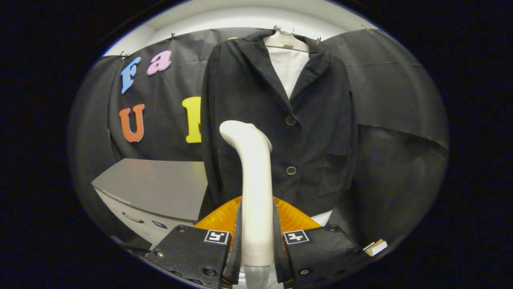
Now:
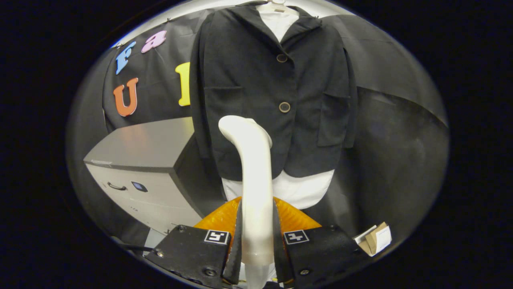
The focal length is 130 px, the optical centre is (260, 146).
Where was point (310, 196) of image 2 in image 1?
hidden
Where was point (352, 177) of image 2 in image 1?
[352, 206]
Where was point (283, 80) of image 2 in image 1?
[290, 144]
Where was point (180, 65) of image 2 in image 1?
[186, 99]
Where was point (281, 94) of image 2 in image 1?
[289, 159]
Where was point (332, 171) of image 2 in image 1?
[330, 211]
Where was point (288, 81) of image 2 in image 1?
[295, 145]
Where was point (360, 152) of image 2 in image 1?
[359, 185]
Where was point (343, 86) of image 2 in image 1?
[345, 139]
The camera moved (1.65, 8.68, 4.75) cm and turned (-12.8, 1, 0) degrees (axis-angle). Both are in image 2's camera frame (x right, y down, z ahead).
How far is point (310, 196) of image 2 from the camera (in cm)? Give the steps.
Same point in image 1: hidden, so can't triangulate
Estimated depth ≈ 35.8 cm
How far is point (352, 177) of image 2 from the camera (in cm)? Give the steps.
Same point in image 1: (352, 206)
Lens distortion: too large to triangulate
Estimated depth ≈ 60.3 cm
